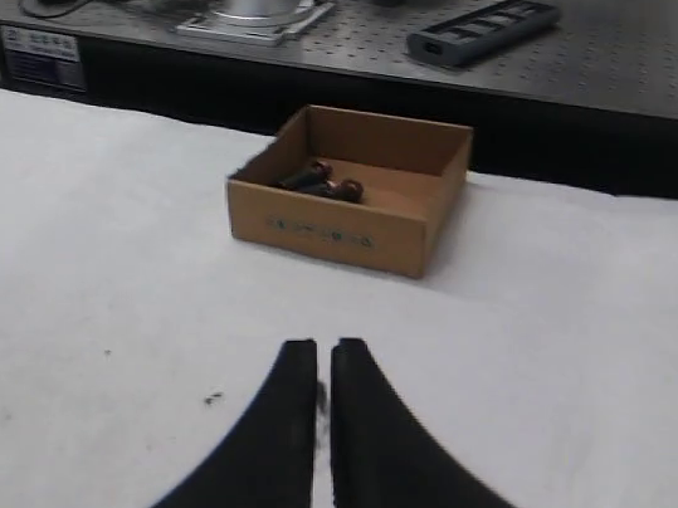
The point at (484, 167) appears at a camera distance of 23.8 in.
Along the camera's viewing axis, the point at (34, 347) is 14.7 in out.
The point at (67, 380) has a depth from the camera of 13.9 in.
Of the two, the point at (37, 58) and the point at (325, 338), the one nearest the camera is the point at (325, 338).
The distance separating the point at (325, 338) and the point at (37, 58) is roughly 22.9 in.
